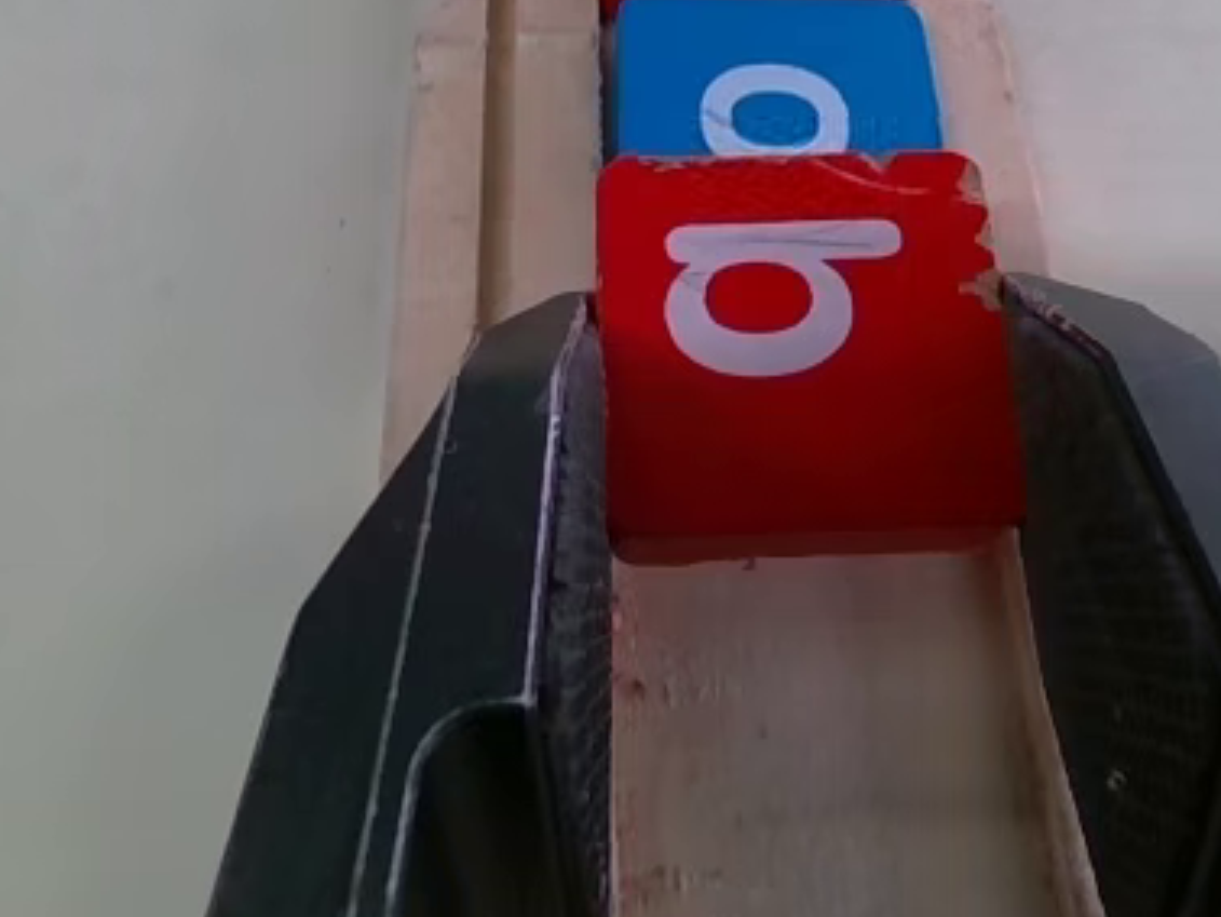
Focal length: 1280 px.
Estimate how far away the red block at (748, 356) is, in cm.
9.6
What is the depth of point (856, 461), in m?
0.09
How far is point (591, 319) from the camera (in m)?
0.10
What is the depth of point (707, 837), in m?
0.09
